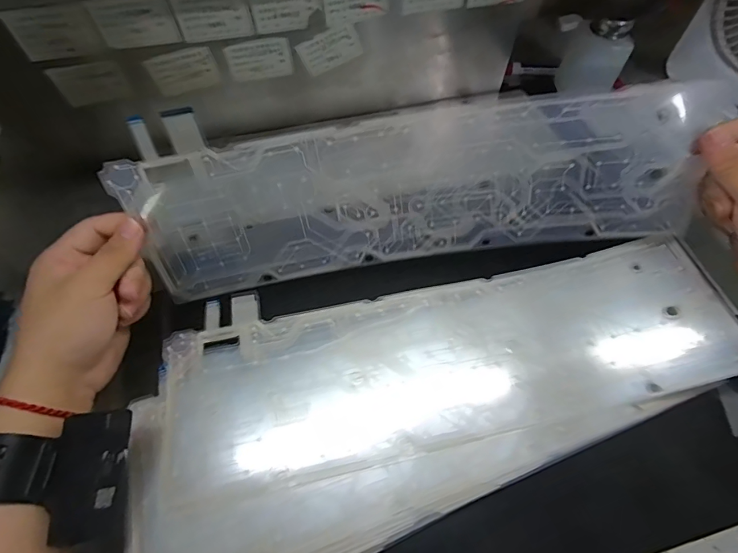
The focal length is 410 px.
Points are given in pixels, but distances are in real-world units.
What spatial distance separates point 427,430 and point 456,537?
72 millimetres

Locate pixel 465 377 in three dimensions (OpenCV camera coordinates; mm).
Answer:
(74, 77, 317)

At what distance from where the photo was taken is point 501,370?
0.320 m

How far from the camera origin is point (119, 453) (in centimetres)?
25.7

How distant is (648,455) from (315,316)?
0.898 ft

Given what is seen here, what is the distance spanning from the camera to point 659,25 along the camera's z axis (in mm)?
639

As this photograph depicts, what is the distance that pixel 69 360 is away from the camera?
27.5 cm

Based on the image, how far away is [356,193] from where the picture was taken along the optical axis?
32.1 centimetres

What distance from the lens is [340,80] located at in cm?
42.4

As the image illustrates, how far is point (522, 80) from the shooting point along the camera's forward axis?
519 millimetres

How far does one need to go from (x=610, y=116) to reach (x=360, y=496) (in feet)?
1.040

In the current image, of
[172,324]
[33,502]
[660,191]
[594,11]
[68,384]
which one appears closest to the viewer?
[33,502]

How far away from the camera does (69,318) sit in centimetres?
27.3

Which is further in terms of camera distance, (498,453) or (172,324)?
(172,324)

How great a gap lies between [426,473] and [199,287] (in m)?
0.229

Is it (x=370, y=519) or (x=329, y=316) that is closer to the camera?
(x=370, y=519)

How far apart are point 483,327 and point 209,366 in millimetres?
220

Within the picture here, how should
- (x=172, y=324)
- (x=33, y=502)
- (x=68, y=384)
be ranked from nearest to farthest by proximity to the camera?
(x=33, y=502)
(x=68, y=384)
(x=172, y=324)

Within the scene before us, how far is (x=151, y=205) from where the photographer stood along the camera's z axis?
29.9 centimetres

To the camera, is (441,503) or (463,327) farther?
(463,327)

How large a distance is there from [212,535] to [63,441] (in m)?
0.108

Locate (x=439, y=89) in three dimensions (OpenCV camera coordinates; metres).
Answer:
(0.082, -0.215, 0.461)

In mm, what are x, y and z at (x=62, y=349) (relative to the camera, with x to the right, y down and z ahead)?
(-198, 46, 271)
